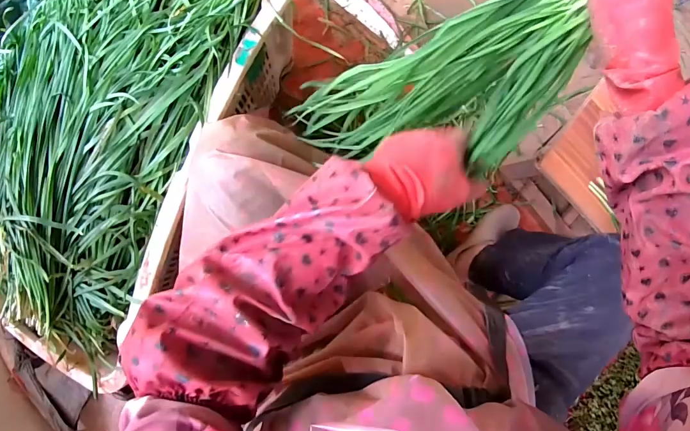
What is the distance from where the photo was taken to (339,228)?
0.28 meters

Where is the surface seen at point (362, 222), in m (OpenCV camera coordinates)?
(0.012, 0.005, 0.273)

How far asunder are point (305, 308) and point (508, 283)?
469 mm

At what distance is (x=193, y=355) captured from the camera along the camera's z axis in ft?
0.74

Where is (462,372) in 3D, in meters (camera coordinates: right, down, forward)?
(0.110, 0.151, 0.343)

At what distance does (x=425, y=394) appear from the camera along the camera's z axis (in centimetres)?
20.5

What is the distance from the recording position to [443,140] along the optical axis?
0.34m

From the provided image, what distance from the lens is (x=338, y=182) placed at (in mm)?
283

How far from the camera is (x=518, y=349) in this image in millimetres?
414

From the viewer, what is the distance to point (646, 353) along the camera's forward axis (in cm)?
22.1

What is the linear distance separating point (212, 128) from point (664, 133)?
41.3cm

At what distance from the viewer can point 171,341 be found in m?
0.22

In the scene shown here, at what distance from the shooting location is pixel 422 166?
1.028 ft

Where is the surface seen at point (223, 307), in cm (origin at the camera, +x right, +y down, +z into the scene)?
(-8.1, 5.6, 24.2)

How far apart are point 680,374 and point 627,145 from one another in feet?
0.56
